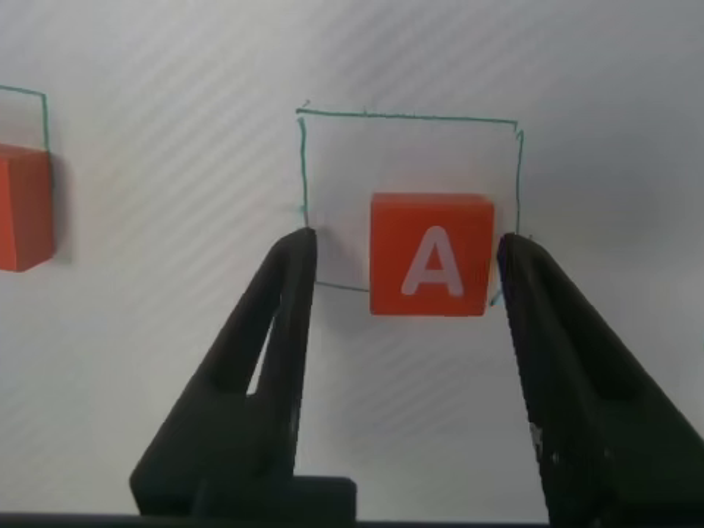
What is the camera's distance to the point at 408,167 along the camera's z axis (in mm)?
126

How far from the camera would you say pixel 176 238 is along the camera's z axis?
5.35 inches

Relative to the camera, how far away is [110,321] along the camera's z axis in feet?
0.479

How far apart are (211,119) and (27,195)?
0.051 m

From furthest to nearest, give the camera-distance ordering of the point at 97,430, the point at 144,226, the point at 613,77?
the point at 97,430 → the point at 144,226 → the point at 613,77

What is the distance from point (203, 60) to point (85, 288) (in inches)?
2.94

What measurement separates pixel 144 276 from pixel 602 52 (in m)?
0.136

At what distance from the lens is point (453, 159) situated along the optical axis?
0.408ft

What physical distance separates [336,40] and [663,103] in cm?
8.4

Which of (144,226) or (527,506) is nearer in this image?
(144,226)

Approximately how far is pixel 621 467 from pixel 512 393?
0.242 ft

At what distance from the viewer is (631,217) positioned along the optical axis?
0.126m

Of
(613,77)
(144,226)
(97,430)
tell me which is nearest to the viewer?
(613,77)

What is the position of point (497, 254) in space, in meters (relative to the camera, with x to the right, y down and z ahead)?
(0.039, -0.003, 0.126)

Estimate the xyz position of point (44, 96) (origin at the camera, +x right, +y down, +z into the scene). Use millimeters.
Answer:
(-80, -44, 126)

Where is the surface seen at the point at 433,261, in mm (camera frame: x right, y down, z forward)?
(20, -1, 117)

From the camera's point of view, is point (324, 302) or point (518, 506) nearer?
point (324, 302)

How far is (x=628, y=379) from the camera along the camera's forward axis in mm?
89

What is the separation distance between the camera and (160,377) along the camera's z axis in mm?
151

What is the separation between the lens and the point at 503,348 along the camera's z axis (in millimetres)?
141

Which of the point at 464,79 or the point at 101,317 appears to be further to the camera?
the point at 101,317

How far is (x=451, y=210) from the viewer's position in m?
0.113

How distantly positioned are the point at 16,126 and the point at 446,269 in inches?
4.68
